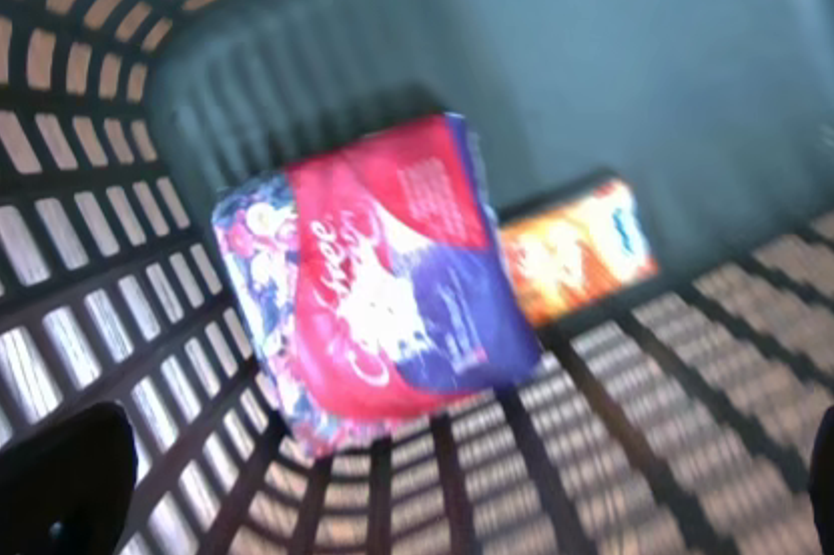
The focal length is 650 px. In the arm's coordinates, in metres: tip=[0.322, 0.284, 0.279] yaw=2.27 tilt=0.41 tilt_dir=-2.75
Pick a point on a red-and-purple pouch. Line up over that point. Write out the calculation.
Red-and-purple pouch: pixel (371, 291)
Going straight down, the gripper lands at: (403, 258)
Offset right in the image ≈ -0.014 m
Offset up in the image ≈ -0.014 m
Image right, in the arm's axes = (cos(yaw), sin(yaw)) = (cos(2.27), sin(2.27)) = (-0.644, 0.765)
Image up, in the arm's axes = (-sin(yaw), cos(yaw)) = (-0.765, -0.644)
Move = offset right × image right + offset up × image up = -0.014 × (-0.644, 0.765) + (-0.014) × (-0.765, -0.644) = (0.020, -0.002) m
Goal = tip + move = (0.322, 0.284) + (0.020, -0.002) = (0.342, 0.282) m
Distance to move = √(0.020² + (-0.002)²) = 0.02010 m
Lined up to begin with (within 0.02 m)? 0.02010 ≥ 0.02, so no
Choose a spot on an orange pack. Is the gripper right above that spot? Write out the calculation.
Orange pack: pixel (578, 251)
Going straight down, the gripper lands at: (403, 258)
Offset right in the image ≈ 0.090 m
Offset up in the image ≈ -0.002 m
Image right, in the arm's axes = (cos(yaw), sin(yaw)) = (cos(2.27), sin(2.27)) = (-0.644, 0.765)
Image up, in the arm's axes = (-sin(yaw), cos(yaw)) = (-0.765, -0.644)
Move = offset right × image right + offset up × image up = 0.090 × (-0.644, 0.765) + (-0.002) × (-0.765, -0.644) = (-0.056, 0.070) m
Goal = tip + move = (0.322, 0.284) + (-0.056, 0.070) = (0.266, 0.354) m
Distance to move = √((-0.056)² + 0.070²) = 0.090 m
Lined up (within 0.02 m)? 0.090 ≥ 0.02, so no
